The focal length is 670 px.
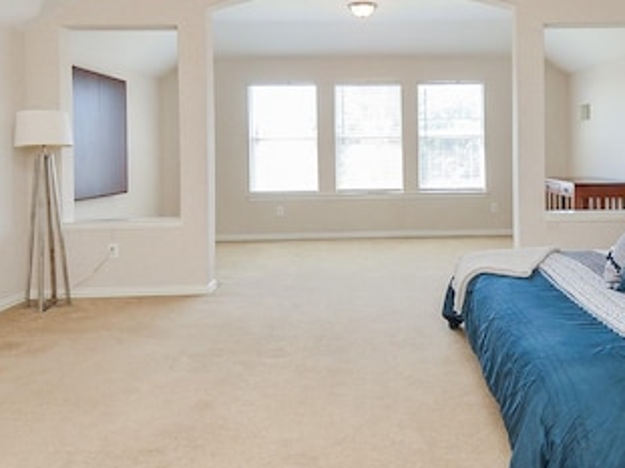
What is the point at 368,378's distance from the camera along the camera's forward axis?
3.41m

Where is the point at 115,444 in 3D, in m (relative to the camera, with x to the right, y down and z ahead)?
(-0.75, 0.81, 2.83)

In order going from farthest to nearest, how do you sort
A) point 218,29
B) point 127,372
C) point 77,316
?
point 218,29, point 77,316, point 127,372

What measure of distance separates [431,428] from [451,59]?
638cm

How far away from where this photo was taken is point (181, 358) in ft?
12.7

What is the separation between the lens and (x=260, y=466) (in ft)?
8.41

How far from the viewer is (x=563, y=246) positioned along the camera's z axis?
5150 mm

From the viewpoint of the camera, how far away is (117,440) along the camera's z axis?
287 cm

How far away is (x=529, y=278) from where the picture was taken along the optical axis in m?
3.35

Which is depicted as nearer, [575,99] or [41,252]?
[41,252]

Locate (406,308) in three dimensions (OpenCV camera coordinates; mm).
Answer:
(688, 524, 4791)

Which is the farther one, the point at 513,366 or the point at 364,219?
the point at 364,219

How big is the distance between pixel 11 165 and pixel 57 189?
36cm

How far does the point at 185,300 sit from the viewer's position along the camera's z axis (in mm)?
5281

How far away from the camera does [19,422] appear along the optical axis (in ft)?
10.2

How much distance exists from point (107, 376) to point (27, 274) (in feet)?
7.21

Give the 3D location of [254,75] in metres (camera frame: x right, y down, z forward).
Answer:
(-0.71, -2.02, 8.47)

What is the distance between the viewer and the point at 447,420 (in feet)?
9.32

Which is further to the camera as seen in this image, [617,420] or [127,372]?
[127,372]

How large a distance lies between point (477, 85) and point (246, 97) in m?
2.95

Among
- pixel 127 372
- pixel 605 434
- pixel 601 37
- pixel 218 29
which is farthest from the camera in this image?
pixel 218 29

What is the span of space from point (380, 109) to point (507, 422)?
650 centimetres

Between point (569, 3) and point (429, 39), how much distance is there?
9.71ft
